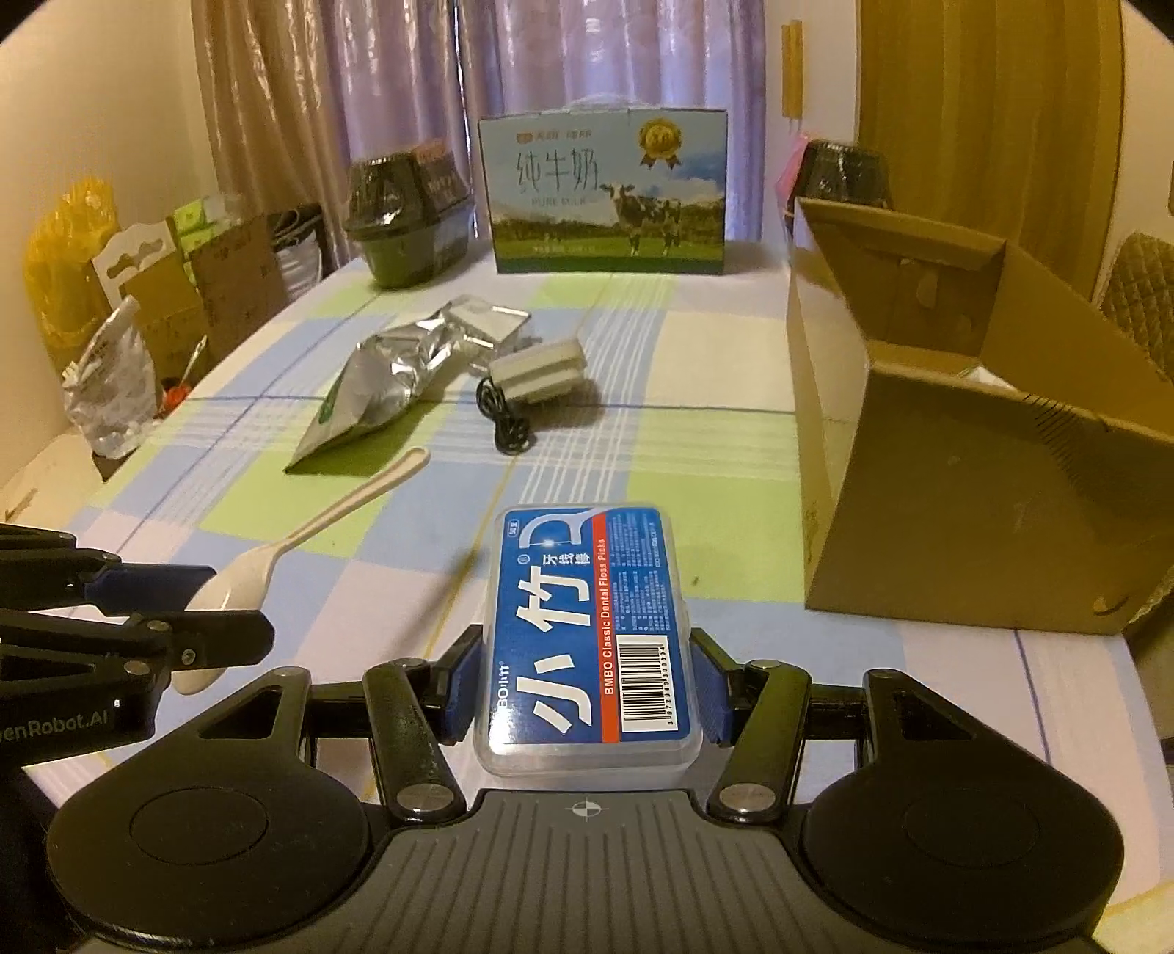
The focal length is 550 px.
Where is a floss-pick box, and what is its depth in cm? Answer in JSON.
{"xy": [587, 631], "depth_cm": 12.4}
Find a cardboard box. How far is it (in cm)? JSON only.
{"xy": [954, 470], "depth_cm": 17.3}
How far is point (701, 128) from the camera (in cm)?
46.2
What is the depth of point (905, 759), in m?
0.06
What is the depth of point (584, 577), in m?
0.14
